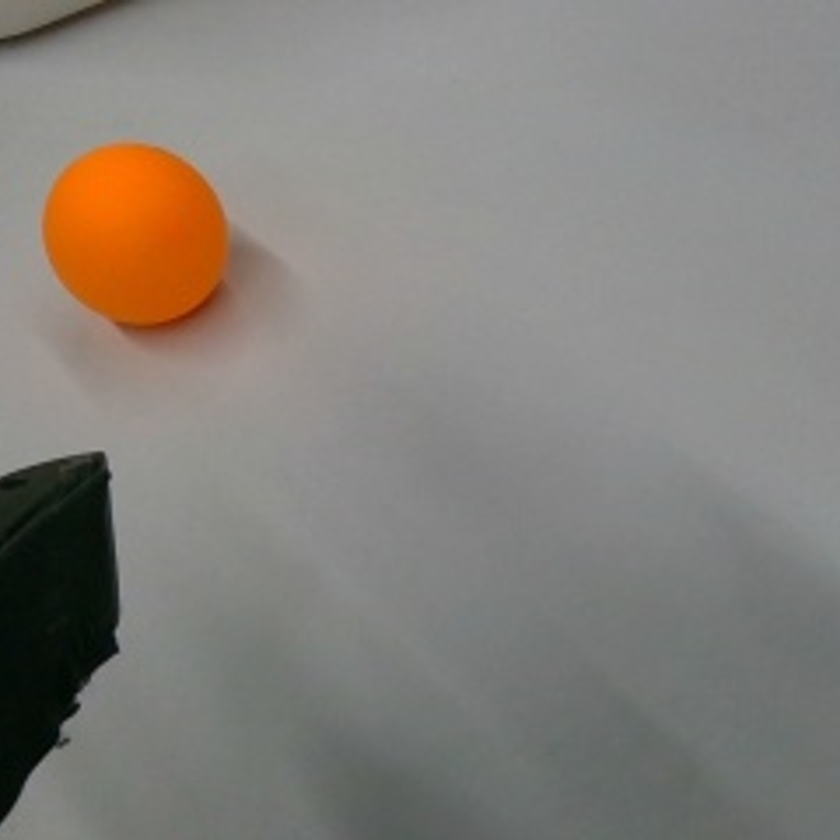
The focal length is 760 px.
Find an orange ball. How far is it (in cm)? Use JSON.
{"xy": [134, 211], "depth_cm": 15.8}
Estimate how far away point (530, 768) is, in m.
0.120
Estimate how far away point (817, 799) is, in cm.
11.5
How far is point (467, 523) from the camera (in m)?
0.147
